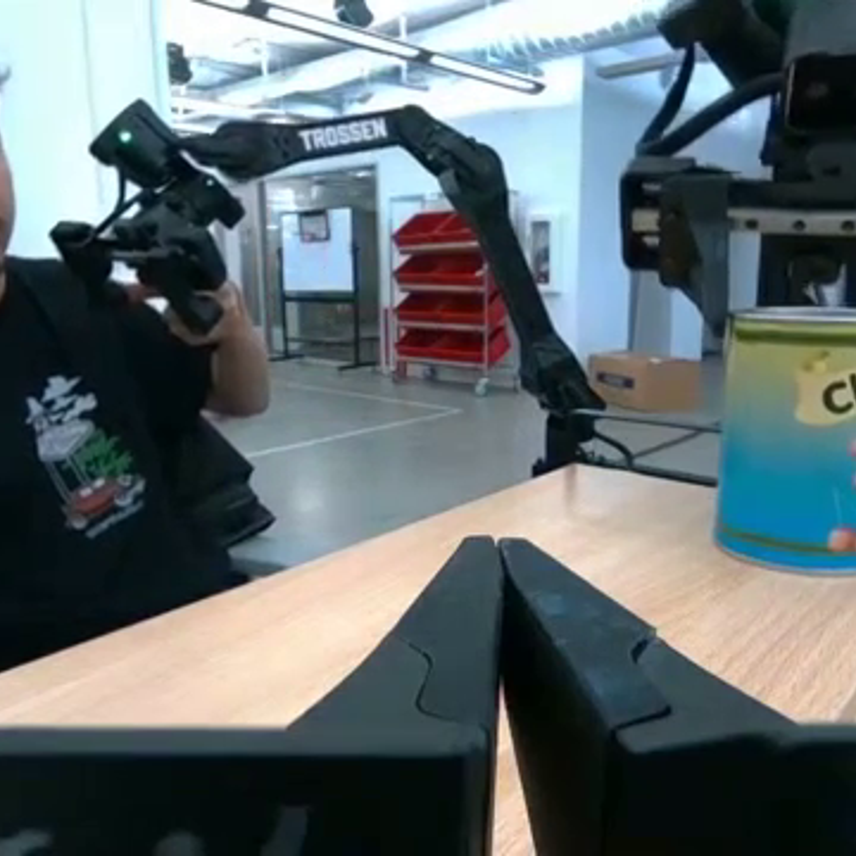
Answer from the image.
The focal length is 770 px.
pixel of the yellow-and-blue can ... (819, 441)
